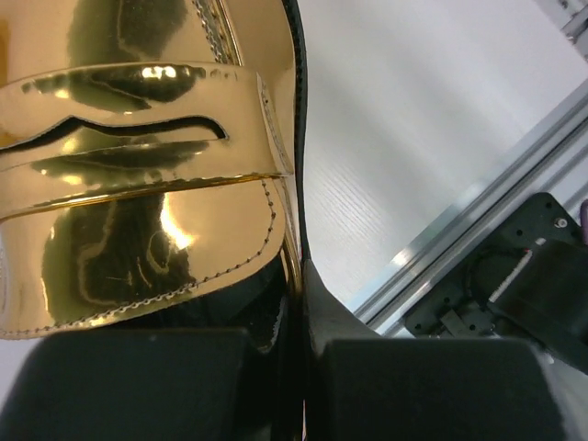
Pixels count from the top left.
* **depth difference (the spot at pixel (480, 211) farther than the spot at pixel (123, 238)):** 28.4 centimeters.
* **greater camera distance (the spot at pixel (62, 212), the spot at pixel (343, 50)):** The spot at pixel (343, 50).
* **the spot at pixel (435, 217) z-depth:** 36.3 centimeters.
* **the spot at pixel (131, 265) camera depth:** 7.9 centimeters.
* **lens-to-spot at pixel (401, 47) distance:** 34.7 centimeters.
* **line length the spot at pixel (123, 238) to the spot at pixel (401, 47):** 34.7 centimeters.
